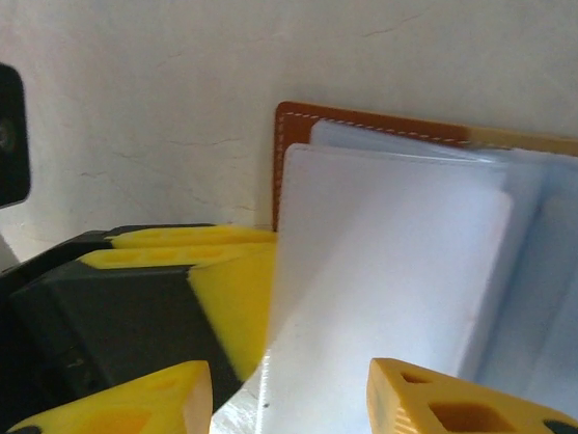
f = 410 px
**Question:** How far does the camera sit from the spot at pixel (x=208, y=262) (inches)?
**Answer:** 4.2

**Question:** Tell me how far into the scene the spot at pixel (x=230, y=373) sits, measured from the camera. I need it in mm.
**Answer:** 107

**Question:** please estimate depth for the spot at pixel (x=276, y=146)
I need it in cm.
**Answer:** 14.1

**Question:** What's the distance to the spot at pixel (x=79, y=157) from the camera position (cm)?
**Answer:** 22.6

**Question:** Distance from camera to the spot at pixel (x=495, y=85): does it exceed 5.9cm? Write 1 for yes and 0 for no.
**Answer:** 1

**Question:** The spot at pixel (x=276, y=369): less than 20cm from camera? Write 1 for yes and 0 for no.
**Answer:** 1

